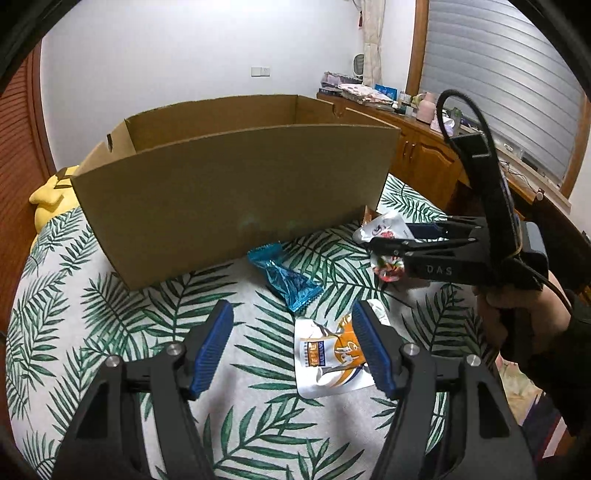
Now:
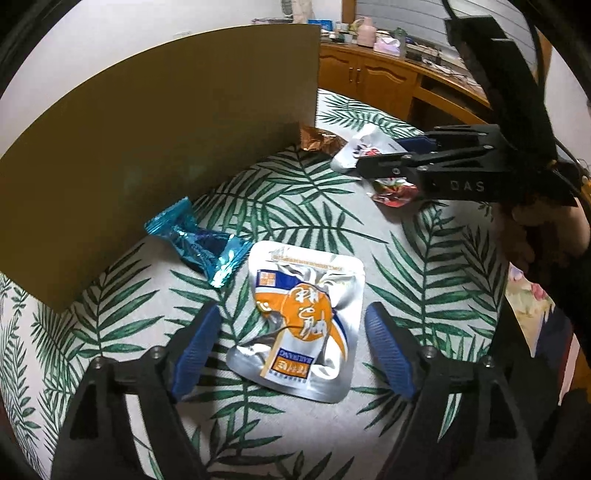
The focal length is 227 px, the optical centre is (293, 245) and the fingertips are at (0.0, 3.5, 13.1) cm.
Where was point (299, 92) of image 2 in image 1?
[372, 181]
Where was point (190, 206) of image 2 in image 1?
[280, 248]
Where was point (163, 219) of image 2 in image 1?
[261, 253]
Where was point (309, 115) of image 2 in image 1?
[375, 199]
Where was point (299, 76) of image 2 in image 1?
[375, 169]
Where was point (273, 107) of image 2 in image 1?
[354, 190]
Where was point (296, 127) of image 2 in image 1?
[363, 207]
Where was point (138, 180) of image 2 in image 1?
[256, 221]
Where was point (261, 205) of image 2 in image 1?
[330, 262]
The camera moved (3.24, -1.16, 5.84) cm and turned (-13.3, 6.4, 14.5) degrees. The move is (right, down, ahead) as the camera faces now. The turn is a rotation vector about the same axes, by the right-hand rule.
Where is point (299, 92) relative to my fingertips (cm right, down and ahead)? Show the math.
Same point in image 1: (372, 181)
Lens distortion: too large to triangulate
Estimated depth ≈ 16.6 cm
Right of the camera ≈ 0.5 cm
Down from the camera ≈ -13.3 cm
Offset = (right, down, depth) - fingertips = (0.5, -13.3, 16.6) - (0.0, 3.5, 13.1) = (0.5, -16.8, 3.5) cm
Between the fingers? no
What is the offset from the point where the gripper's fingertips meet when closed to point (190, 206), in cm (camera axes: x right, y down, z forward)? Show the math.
Same point in image 1: (280, 248)
Lens distortion: too large to triangulate
Estimated depth ≈ 14.4 cm
Right of the camera ≈ -7.1 cm
Down from the camera ≈ -2.7 cm
Offset = (right, down, depth) - fingertips = (-7.1, -2.7, 14.4) - (0.0, 3.5, 13.1) = (-7.1, -6.2, 1.3) cm
Between the fingers? no
